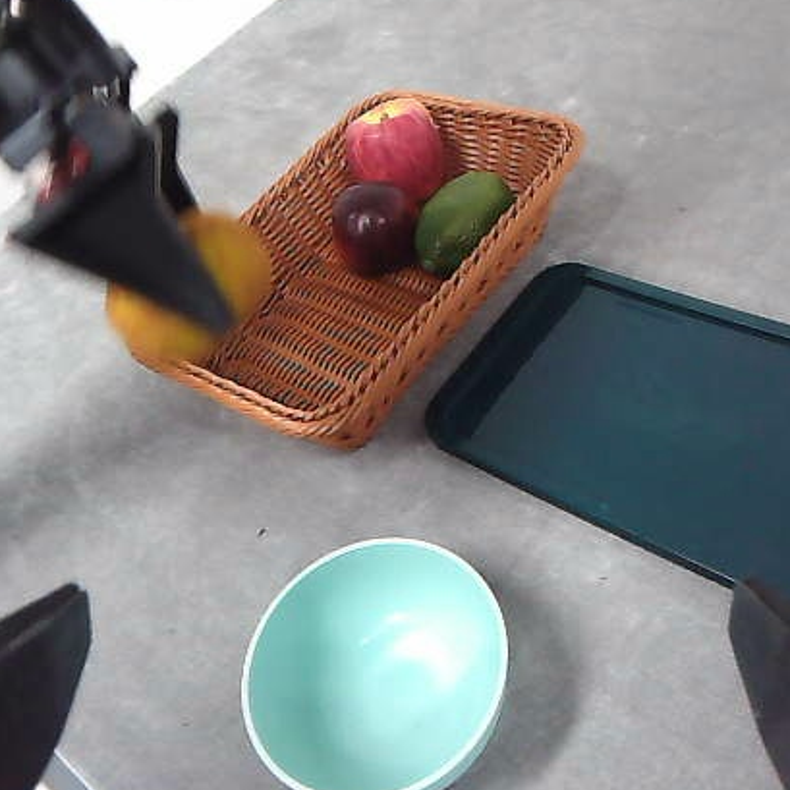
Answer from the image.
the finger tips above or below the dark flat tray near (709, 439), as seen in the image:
below
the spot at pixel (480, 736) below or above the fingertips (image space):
below
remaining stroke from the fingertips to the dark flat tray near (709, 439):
32 centimeters
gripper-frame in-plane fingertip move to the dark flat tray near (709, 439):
16 centimeters right, 12 centimeters down
